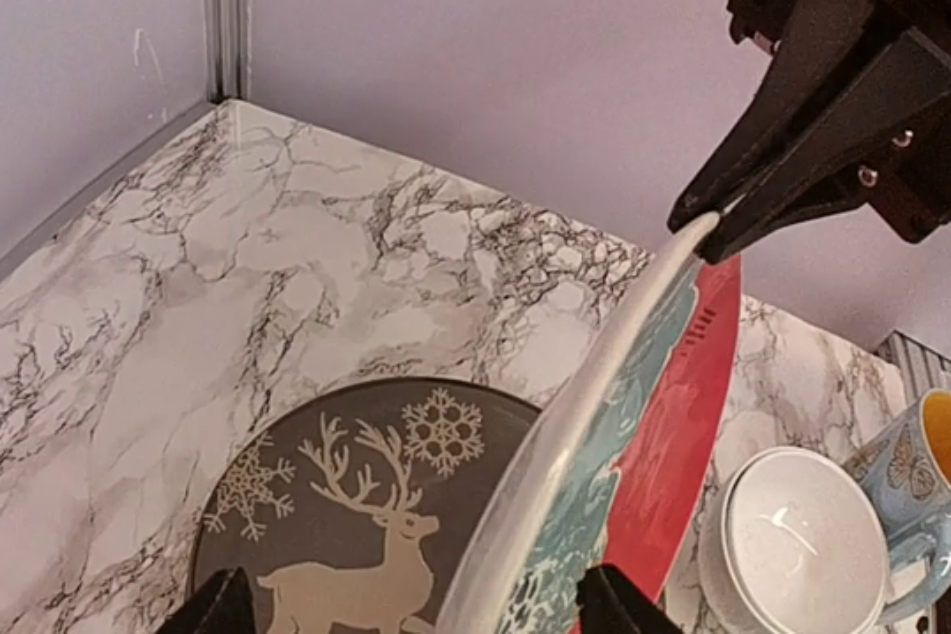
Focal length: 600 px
The arm's lateral step to align the jaws with the dark grey reindeer plate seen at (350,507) is 0.029 meters left.
For the fingertips to be even with the dark grey reindeer plate, the arm must advance 0.136 meters.
The approach-axis offset between the TCP and the white bowl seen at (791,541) is 0.130 meters.
